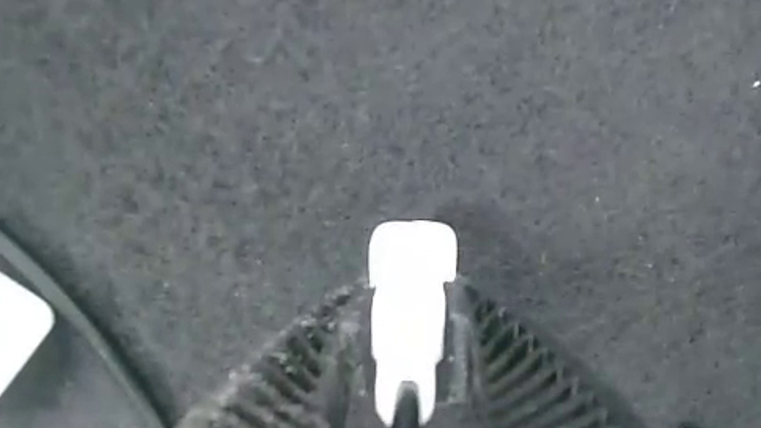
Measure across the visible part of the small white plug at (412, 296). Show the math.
True span: about 3.0 cm
Opposite edges: (412, 221), (412, 383)
Span in the image = 383 - 221 = 162 px
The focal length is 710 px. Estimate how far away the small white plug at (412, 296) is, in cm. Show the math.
Distance from the camera = focal length * true span / span in the image = 710 * 3.0 / 162 = 13.1 cm
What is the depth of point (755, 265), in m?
0.146
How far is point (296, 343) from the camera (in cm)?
10.8
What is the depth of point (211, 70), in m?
0.124
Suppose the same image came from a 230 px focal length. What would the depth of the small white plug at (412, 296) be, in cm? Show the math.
Distance from the camera = focal length * true span / span in the image = 230 * 3.0 / 162 = 4.3 cm
